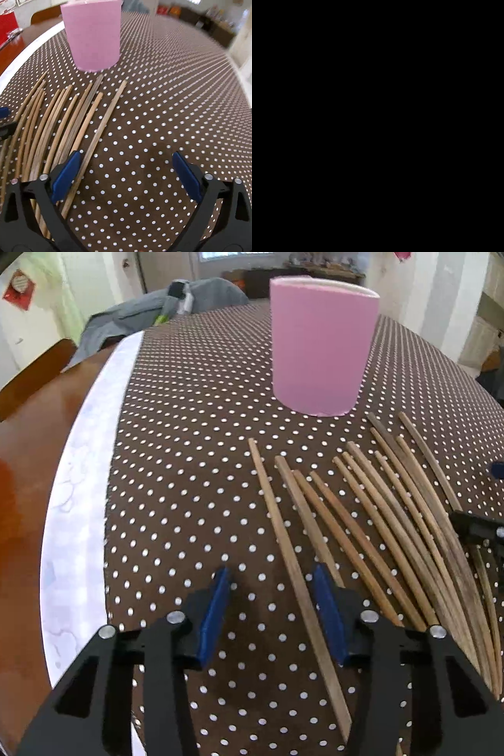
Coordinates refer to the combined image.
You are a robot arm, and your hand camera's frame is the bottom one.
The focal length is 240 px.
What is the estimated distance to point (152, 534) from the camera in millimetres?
139

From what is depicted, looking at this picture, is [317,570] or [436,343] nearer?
[317,570]

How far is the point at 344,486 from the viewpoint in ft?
0.474

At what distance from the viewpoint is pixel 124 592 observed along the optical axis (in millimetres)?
120

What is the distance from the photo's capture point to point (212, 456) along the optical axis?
0.164 meters

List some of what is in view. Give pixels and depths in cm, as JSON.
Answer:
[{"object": "white strip", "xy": [85, 485], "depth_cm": 16.3}, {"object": "brown polka-dot tablecloth", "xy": [190, 468], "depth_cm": 16.0}, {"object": "tall pink cup", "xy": [321, 346], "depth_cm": 12.7}]

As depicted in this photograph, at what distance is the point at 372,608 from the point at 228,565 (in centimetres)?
8.2

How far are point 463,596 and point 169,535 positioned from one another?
0.190 metres

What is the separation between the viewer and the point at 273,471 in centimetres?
15.4

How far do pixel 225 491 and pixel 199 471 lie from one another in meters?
0.026

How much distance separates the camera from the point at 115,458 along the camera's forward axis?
0.573 ft

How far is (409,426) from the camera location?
169mm

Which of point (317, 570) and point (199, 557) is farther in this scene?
point (199, 557)

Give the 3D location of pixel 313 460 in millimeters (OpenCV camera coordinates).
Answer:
(42, -30, 156)

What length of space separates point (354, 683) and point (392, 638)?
0.183 feet

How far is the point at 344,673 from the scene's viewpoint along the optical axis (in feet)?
0.297

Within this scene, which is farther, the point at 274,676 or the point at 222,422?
the point at 222,422

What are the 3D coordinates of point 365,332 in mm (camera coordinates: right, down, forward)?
(72, -116, 114)
